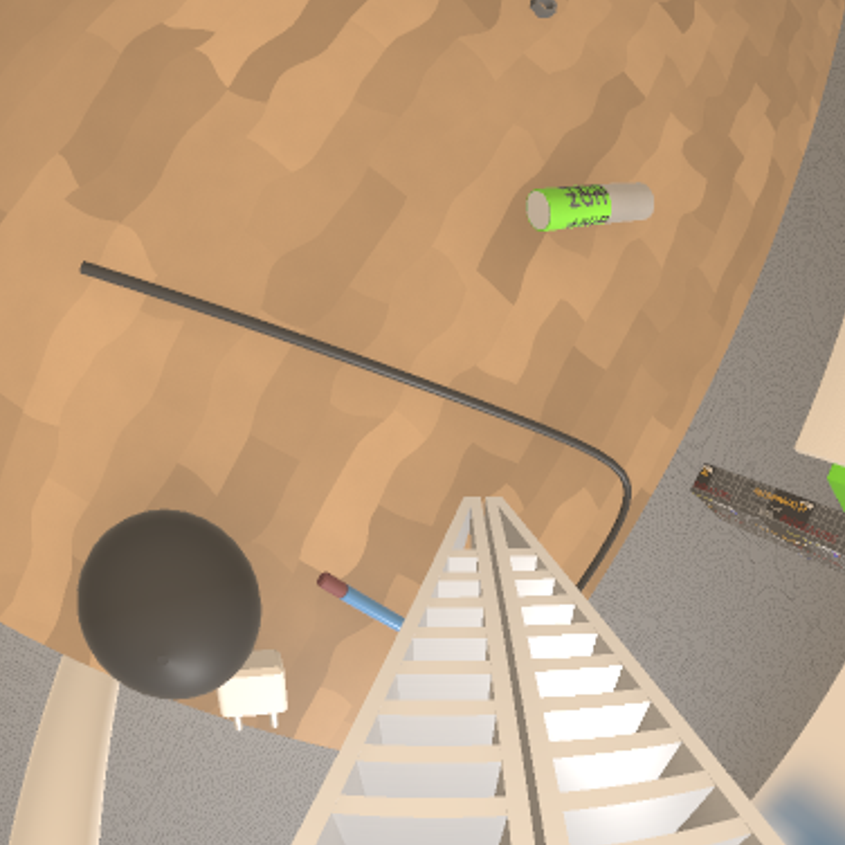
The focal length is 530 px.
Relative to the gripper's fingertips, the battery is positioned 0.062 metres to the right, 0.062 metres up and 0.159 metres forward.
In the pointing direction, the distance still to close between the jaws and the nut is 0.200 metres.
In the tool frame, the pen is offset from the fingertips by 0.047 metres to the left, 0.114 metres down and 0.087 metres forward.
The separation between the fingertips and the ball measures 0.108 metres.
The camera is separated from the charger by 0.219 metres.
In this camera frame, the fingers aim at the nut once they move up.
